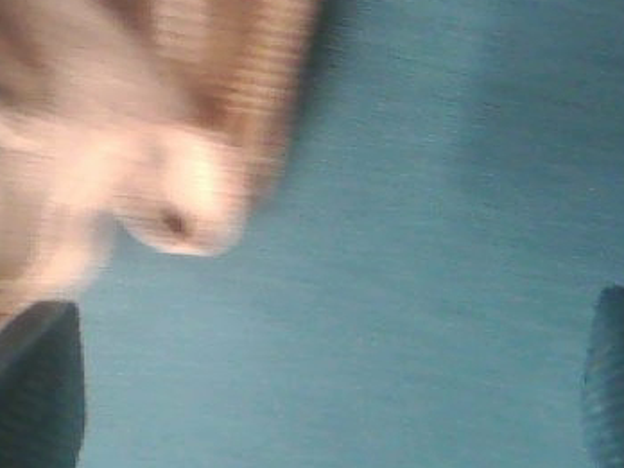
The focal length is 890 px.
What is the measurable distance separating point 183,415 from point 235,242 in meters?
0.056

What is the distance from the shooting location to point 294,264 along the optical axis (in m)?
0.231

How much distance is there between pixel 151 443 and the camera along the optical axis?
26.8cm

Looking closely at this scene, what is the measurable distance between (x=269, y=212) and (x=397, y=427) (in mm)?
62

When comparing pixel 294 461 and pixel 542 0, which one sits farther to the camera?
pixel 294 461

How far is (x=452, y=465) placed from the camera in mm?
228

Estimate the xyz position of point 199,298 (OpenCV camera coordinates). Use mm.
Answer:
(-30, 17, 247)

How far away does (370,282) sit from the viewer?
8.78 inches

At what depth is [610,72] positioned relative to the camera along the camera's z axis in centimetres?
18.5

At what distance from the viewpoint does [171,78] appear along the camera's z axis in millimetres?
207

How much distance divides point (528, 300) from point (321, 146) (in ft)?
0.198

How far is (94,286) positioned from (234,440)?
58 mm

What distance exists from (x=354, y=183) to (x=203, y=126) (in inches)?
1.53

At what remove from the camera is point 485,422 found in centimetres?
22.0

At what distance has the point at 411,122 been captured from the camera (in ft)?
0.677

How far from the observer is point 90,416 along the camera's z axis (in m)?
0.276

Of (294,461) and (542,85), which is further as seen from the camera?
(294,461)

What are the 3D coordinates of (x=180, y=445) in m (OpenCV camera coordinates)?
(-0.037, 0.059, 0.264)

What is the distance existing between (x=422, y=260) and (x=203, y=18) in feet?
0.253

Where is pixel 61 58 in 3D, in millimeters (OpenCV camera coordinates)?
(-59, -41, 209)
